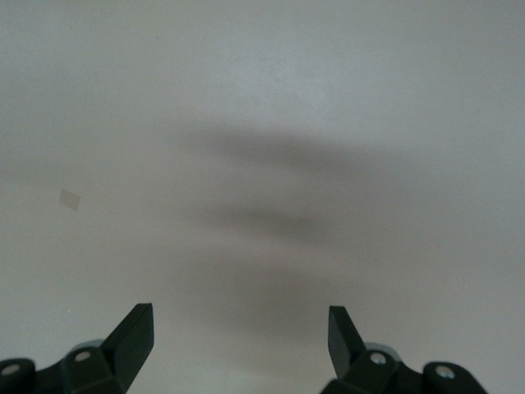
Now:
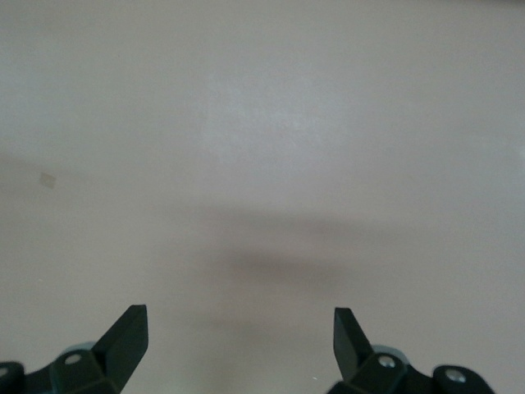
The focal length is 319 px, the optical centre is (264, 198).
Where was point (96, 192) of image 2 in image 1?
[131, 217]
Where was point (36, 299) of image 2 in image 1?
[66, 330]
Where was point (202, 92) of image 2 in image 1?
[272, 94]
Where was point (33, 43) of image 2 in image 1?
[41, 16]
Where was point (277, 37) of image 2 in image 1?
[386, 18]
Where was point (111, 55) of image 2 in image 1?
[149, 37]
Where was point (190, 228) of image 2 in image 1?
[249, 265]
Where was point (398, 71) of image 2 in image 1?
out of view
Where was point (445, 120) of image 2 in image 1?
out of view
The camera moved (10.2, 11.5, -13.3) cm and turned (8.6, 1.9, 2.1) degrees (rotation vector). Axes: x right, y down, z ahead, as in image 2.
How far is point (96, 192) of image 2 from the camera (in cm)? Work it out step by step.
Same point in image 1: (131, 217)
Lens distortion: small
Without the rotation = (131, 217) rotated by (-8.6, -1.9, -2.1) degrees = (117, 272)
Disparity in y = 272 − 192 = 80 px
Pixels from centre = 272 − 198 = 74 px
Depth = (focal length × move down − pixels from centre × move ahead) / disparity = (319 × 11.5 − 74 × (-13.3)) / 80 = (3668.5 − (-984.2)) / 80 = 4652.7 / 80 = 58.2 cm
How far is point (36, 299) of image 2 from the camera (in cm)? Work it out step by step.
Same point in image 1: (66, 330)
Lens distortion: small
Without the rotation = (66, 330) rotated by (-8.6, -1.9, -2.1) degrees = (40, 403)
Disparity in y = 403 − 299 = 104 px
Pixels from centre = 403 − 198 = 205 px
Depth = (focal length × move down − pixels from centre × move ahead) / disparity = (319 × 11.5 − 205 × (-13.3)) / 104 = (3668.5 − (-2726.5)) / 104 = 6395 / 104 = 61.5 cm
